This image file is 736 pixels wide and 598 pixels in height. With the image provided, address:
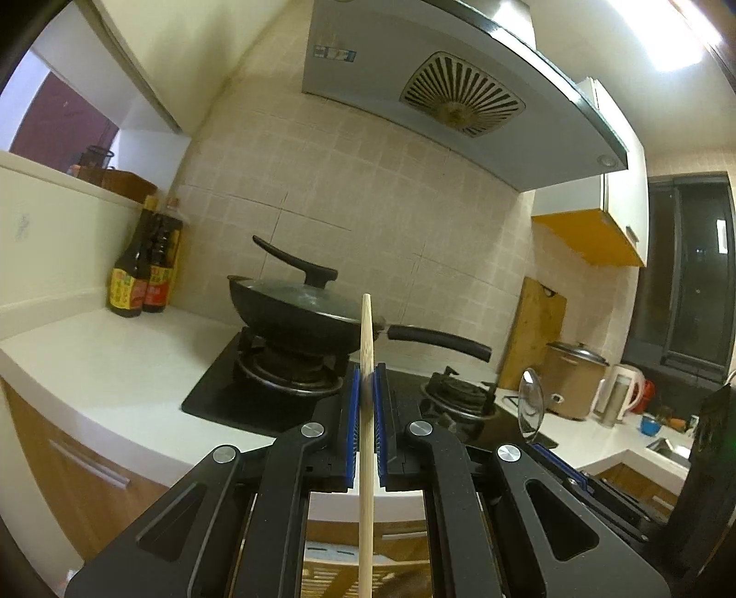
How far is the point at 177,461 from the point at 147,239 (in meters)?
0.53

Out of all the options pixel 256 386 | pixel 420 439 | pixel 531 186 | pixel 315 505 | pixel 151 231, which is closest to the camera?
pixel 420 439

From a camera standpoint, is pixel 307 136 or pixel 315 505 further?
pixel 307 136

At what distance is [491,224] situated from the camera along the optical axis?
36.61 inches

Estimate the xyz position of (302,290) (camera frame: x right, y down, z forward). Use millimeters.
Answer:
(-111, -25, 473)

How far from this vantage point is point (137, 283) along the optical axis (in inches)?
18.14

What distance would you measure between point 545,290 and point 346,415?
1.20 metres

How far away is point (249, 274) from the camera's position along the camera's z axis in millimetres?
754

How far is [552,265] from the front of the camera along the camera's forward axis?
3.388 ft

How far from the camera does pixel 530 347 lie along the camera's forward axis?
1.00 m

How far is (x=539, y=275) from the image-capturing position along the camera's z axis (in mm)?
1019

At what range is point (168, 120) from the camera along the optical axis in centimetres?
49.6

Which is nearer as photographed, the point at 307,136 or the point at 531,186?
the point at 307,136

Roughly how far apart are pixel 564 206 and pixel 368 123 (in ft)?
2.47

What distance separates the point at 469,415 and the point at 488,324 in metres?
0.50

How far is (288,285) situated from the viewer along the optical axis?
46.9 cm

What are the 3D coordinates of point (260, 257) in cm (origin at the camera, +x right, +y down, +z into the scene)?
(-30.6, -13.5, 75.6)
